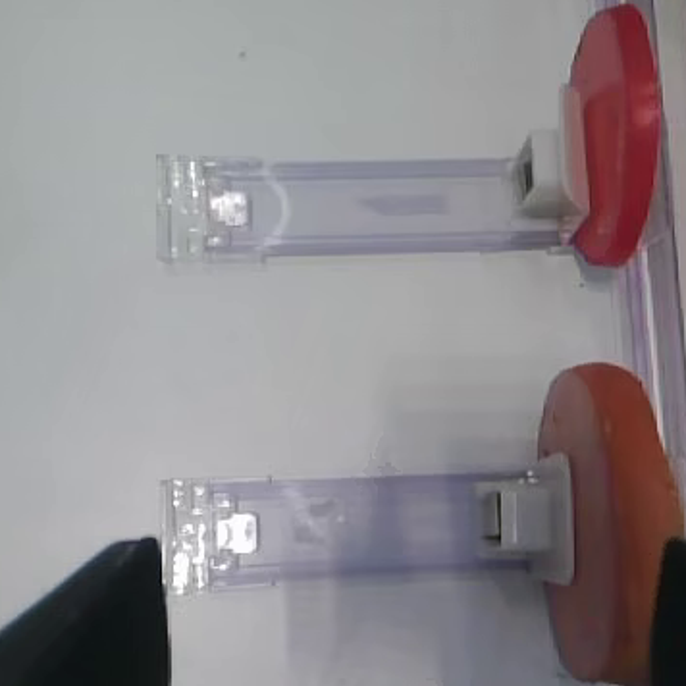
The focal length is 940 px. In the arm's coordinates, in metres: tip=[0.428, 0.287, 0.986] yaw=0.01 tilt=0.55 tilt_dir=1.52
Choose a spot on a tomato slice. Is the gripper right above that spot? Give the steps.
Tomato slice: pixel (621, 126)
Spot straight below the gripper: (377, 546)
Offset right in the picture ~ 0.070 m
Offset up in the picture ~ 0.124 m
Picture right, in the arm's axes = (cos(yaw), sin(yaw)) = (cos(0.01), sin(0.01)) = (1.000, 0.010)
Picture up, in the arm's axes = (-sin(yaw), cos(yaw)) = (-0.010, 1.000)
Move = offset right * picture right + offset up * picture up = 0.070 * (1.000, 0.010) + 0.124 * (-0.010, 1.000) = (0.069, 0.125) m
Target = tip + move = (0.428, 0.287) + (0.069, 0.125) = (0.497, 0.412) m
Distance to move = sqrt(0.069**2 + 0.125**2) = 0.143 m
Lined up (within 0.02 m)? 0.143 >= 0.02, so no
